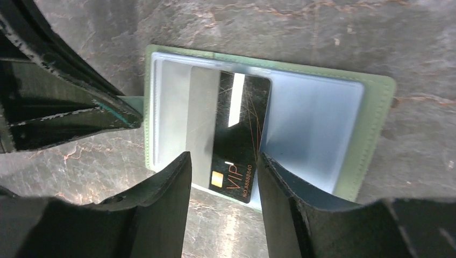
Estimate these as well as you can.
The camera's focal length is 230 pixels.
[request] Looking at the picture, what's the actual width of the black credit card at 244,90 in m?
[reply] 0.032 m.
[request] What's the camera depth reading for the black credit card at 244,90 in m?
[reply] 0.146 m.
